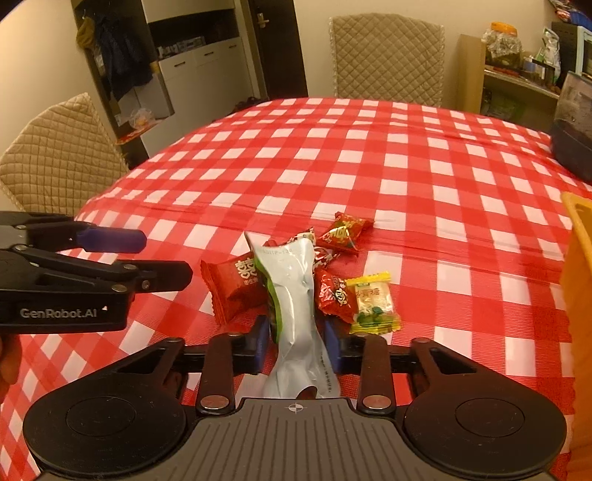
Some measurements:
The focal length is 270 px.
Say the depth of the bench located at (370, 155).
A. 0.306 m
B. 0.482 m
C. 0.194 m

A

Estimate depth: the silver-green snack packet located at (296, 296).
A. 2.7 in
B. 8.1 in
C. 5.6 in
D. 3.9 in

C

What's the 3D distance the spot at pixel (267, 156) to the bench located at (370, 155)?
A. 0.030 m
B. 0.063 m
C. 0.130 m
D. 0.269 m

C

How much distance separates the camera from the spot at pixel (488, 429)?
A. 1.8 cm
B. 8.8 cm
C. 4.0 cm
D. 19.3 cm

C

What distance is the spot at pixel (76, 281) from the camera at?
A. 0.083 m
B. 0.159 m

A

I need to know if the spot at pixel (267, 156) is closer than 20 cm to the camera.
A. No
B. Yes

A

